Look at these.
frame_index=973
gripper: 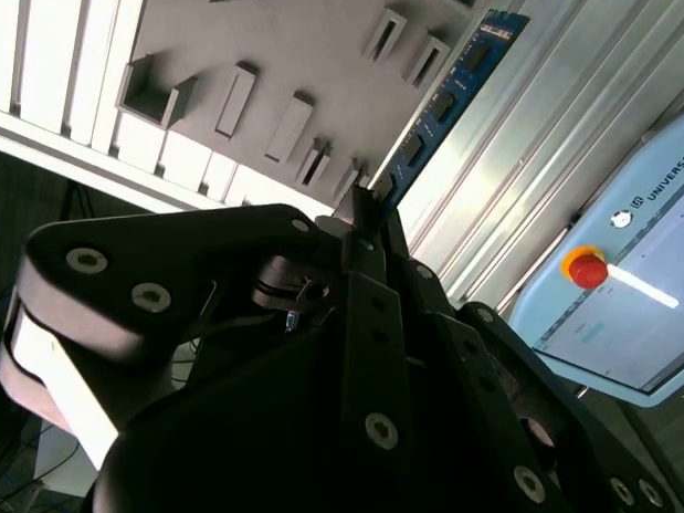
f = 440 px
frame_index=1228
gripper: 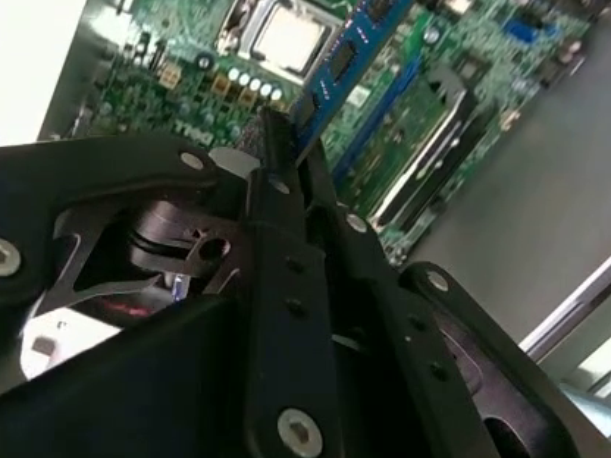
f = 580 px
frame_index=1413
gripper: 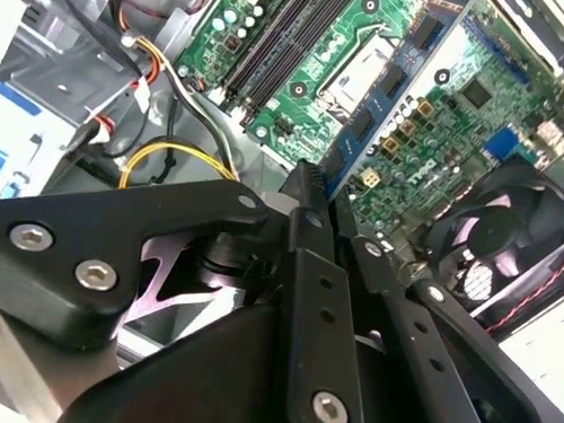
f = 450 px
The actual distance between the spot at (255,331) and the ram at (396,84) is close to 4 in.
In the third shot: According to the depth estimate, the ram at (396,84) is 6 in from the camera.
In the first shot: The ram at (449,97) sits 6 in from the camera.
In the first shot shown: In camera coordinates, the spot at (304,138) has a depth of 14 in.
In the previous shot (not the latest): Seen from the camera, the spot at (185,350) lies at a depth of 3 in.
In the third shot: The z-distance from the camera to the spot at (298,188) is 6 in.
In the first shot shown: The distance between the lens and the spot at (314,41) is 12 in.
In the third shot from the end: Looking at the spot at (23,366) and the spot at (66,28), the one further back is the spot at (66,28).
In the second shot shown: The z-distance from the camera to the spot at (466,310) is 5 in.
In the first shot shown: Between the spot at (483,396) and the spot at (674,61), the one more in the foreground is the spot at (483,396).
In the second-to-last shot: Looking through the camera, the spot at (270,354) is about 3 in away.
